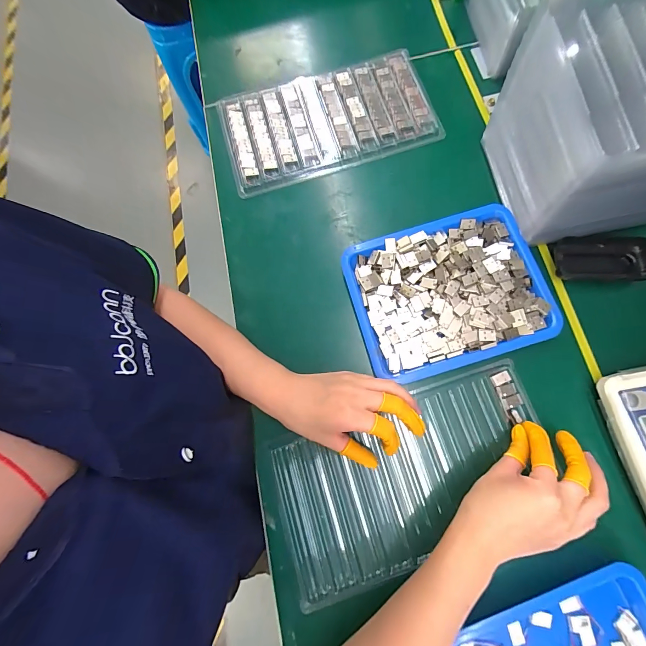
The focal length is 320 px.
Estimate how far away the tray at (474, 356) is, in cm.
37.8
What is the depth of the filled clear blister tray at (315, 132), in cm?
45.8
